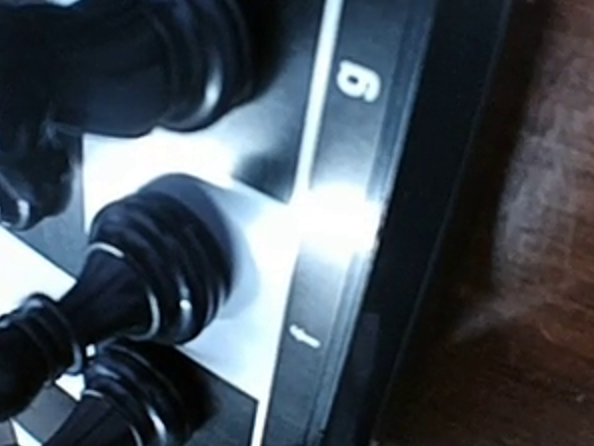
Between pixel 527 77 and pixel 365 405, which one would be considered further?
pixel 365 405

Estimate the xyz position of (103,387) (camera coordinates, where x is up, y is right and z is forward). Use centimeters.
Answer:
(-2.6, -3.0, 10.0)

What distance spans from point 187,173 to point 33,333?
30 millimetres

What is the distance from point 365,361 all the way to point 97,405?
0.147 feet

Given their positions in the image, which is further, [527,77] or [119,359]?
[119,359]

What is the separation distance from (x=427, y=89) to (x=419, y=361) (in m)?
0.041

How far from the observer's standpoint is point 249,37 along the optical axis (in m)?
0.068

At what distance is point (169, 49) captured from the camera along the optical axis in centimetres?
6.6

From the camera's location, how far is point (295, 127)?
7.1 cm

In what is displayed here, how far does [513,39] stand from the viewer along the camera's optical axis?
0.204 feet

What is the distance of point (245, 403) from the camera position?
0.095 meters

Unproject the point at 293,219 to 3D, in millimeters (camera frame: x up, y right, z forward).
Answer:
(0, 0, 76)

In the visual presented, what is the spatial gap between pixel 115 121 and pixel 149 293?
0.026m

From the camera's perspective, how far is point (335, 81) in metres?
0.066

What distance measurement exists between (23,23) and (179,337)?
4.6 cm

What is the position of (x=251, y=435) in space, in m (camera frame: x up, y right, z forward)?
(-0.032, -0.007, 0.098)

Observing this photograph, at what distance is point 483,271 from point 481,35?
0.029 m

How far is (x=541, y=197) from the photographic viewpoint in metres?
0.068

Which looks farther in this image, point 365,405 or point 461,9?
point 365,405

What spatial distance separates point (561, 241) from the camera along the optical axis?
0.069 meters

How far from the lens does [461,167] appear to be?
0.067m
